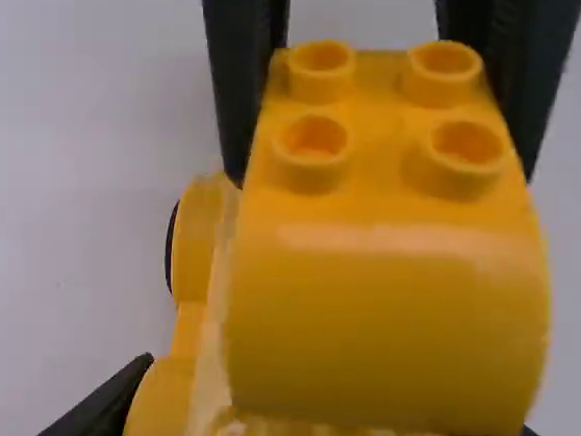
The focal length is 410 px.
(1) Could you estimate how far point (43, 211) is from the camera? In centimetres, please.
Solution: 12.9 centimetres
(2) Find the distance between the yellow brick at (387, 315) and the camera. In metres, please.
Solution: 0.040 metres
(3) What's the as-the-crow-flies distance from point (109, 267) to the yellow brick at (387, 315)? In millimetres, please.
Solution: 101 millimetres
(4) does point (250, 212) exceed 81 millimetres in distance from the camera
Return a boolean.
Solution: False
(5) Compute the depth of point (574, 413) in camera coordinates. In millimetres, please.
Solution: 103 millimetres
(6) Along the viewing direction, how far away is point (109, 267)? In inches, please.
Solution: 4.7 inches
